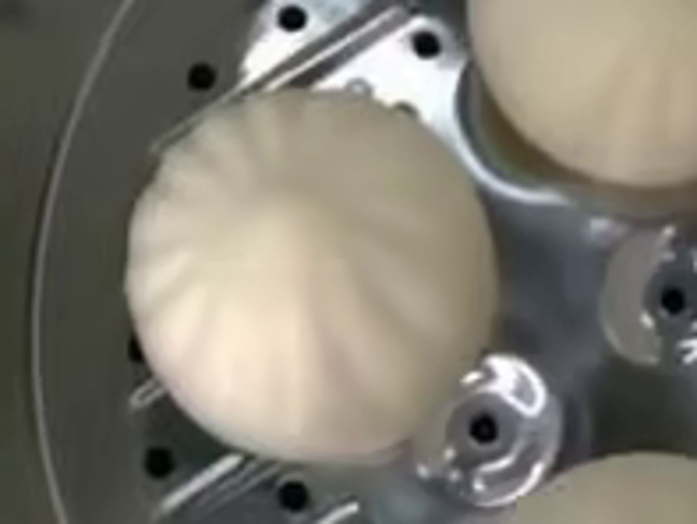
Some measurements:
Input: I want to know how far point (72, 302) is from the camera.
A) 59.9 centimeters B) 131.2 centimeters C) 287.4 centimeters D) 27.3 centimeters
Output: D) 27.3 centimeters
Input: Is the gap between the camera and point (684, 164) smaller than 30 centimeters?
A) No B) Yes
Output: B) Yes
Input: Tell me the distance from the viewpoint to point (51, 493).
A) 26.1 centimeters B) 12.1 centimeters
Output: A) 26.1 centimeters
